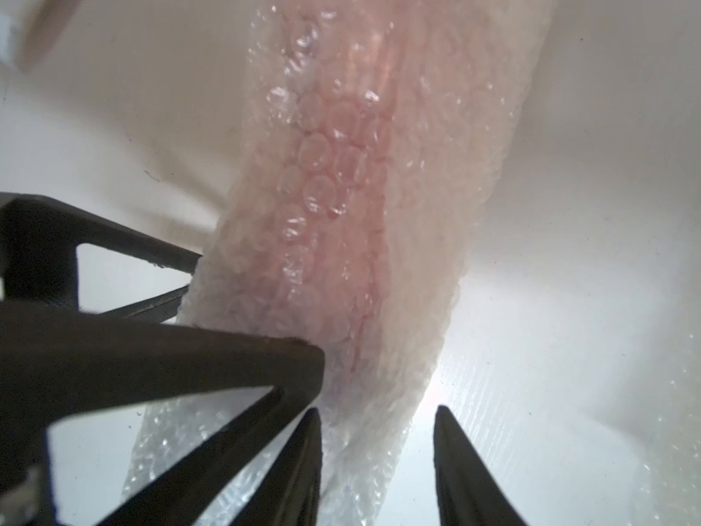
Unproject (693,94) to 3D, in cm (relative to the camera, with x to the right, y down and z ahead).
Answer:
(20.4, -9.4, 15.9)

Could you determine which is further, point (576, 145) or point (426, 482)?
point (426, 482)

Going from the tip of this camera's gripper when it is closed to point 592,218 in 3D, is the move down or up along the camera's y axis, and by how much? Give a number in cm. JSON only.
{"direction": "up", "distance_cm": 7.5}

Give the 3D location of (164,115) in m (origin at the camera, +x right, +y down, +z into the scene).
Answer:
(-0.111, -0.083, 0.186)

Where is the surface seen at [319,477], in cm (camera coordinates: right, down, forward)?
(-0.9, 6.2, 9.3)

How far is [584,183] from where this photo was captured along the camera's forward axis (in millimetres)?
170

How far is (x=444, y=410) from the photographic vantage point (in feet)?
0.30

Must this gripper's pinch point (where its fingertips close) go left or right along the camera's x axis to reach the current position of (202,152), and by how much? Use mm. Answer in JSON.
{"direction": "left", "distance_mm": 98}

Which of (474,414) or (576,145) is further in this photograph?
(474,414)

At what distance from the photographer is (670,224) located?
168mm

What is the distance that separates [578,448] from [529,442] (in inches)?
1.34

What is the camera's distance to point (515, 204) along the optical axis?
174mm

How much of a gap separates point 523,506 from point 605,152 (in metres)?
0.23

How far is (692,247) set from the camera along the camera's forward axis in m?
0.17

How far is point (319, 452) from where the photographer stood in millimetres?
92

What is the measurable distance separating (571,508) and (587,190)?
0.21m

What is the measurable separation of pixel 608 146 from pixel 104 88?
305mm

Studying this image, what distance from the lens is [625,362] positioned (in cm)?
18.1

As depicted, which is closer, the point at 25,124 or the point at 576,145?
the point at 576,145

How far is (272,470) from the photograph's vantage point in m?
0.07

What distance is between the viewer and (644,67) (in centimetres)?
15.9

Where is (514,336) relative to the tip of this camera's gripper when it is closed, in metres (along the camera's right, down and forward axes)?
(0.100, -0.005, 0.090)

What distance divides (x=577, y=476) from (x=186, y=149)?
0.33m

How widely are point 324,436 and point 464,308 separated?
108 mm

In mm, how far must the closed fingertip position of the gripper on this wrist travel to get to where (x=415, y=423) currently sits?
126
